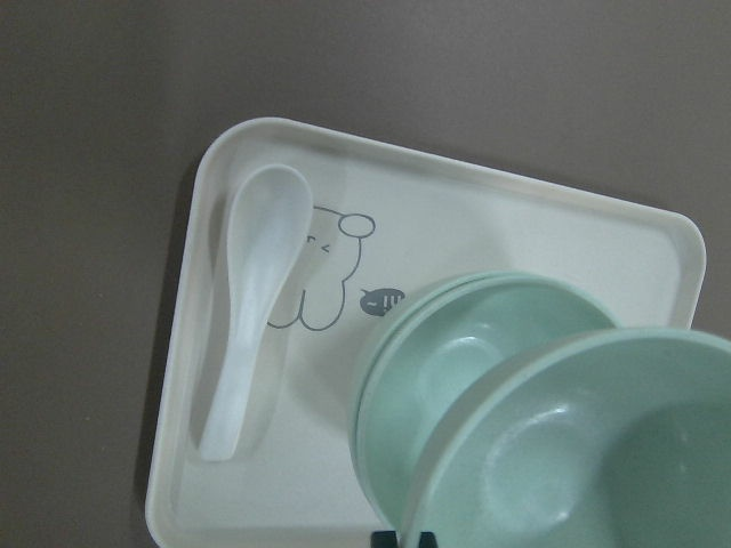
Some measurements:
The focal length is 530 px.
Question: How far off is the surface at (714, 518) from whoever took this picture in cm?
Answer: The surface at (714, 518) sits about 18.4 centimeters away.

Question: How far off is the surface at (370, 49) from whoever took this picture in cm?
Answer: The surface at (370, 49) sits about 25.7 centimeters away.

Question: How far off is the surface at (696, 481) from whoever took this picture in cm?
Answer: The surface at (696, 481) sits about 18.8 centimeters away.

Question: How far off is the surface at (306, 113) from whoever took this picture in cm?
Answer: The surface at (306, 113) sits about 25.3 centimeters away.

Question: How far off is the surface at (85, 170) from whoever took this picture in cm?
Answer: The surface at (85, 170) sits about 22.8 centimeters away.

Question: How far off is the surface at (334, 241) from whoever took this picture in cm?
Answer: The surface at (334, 241) sits about 26.7 centimeters away.

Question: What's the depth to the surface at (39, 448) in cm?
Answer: I'd say 24.1 centimeters.

